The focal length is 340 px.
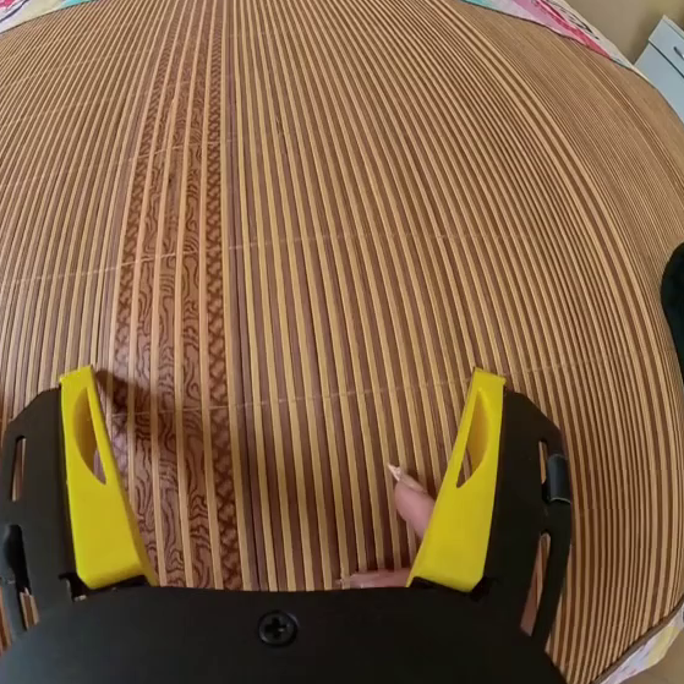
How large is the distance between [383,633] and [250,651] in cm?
2.1

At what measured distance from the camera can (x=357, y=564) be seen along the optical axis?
0.12 meters

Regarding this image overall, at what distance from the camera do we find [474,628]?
0.144ft

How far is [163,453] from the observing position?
0.12m

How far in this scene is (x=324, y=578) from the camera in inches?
4.69

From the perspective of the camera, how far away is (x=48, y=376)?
0.12 meters

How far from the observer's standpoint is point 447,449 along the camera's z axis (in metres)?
0.14

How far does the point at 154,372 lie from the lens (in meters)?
0.13

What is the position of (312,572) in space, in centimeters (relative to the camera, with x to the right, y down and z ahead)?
(-0.9, 9.3, 12.0)

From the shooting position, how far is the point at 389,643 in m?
0.04

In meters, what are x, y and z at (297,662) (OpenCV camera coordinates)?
(-0.004, 0.047, 0.037)

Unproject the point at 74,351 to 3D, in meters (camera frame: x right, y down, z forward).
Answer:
(-0.126, 0.003, 0.131)

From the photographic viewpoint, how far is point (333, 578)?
0.392ft
